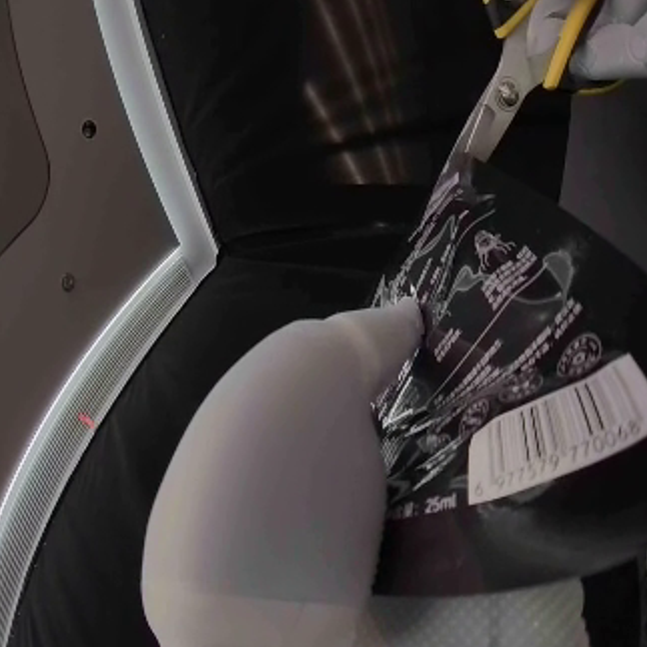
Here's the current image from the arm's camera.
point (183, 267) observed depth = 142.0 cm
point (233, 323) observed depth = 116.5 cm
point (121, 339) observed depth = 116.3 cm
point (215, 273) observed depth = 153.7 cm
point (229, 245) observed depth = 151.0 cm
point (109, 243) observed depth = 106.1 cm
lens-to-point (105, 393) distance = 107.1 cm
